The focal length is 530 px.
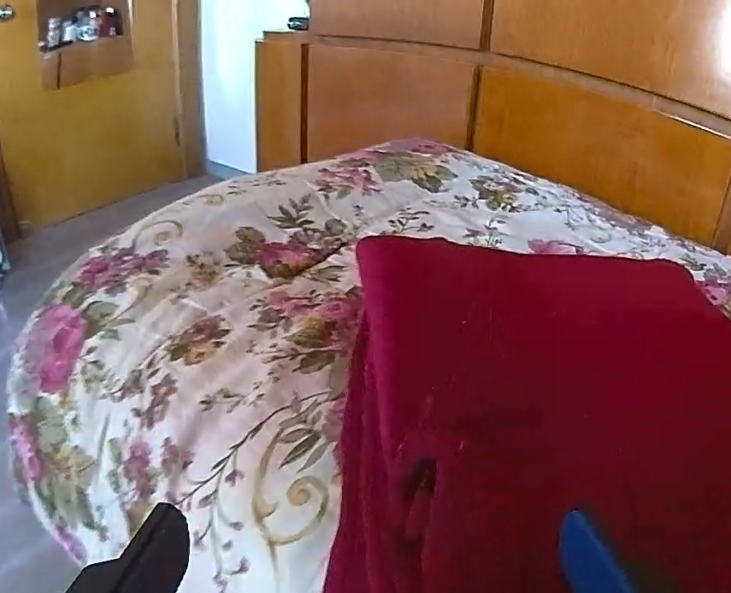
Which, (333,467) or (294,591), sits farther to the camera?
(333,467)

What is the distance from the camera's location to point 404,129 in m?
0.834

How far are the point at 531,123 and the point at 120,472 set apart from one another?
64.8cm

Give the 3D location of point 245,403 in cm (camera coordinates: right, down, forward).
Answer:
(-6.2, 5.4, 26.1)

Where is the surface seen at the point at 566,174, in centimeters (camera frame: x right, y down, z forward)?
(26.9, -17.2, 67.0)

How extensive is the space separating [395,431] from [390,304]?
0.066 metres

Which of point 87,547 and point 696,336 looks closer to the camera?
point 696,336

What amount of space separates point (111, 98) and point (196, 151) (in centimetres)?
46.8

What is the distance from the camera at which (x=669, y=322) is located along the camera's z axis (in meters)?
0.220

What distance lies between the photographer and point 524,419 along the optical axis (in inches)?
6.47

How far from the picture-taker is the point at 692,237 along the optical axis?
1.877 ft

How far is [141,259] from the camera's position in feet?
1.162

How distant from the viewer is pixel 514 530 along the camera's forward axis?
0.118 meters

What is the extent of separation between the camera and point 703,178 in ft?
1.768

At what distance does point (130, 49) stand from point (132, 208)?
0.645 m

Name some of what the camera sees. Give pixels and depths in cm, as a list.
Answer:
- bed [206,349]: 29.4 cm
- dark red garment [548,452]: 15.1 cm

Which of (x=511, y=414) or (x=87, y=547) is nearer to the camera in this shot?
(x=511, y=414)

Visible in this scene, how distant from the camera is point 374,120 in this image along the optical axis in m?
0.868
